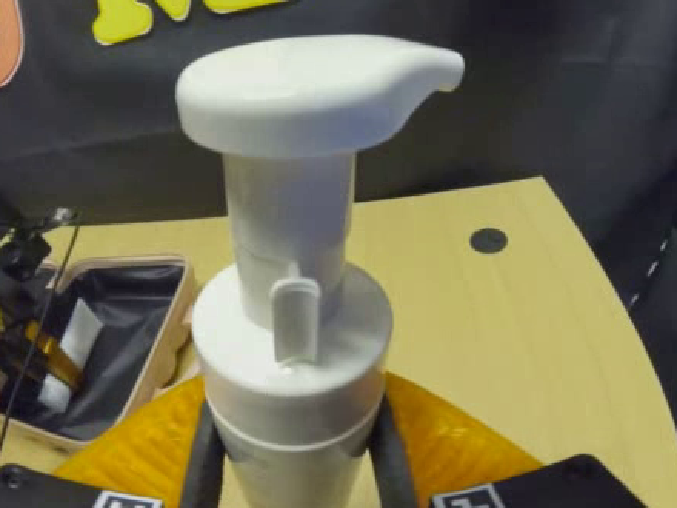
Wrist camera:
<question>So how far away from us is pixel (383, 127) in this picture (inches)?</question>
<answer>2.8 in</answer>
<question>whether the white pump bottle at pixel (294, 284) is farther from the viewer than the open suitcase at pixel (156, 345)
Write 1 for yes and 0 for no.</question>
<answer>0</answer>
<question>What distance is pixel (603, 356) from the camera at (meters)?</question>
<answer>0.487 m</answer>
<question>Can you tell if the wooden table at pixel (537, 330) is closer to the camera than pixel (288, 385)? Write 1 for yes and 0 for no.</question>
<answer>0</answer>
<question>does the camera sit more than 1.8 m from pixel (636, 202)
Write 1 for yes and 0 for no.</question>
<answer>0</answer>
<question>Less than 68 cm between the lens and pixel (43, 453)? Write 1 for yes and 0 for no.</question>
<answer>1</answer>
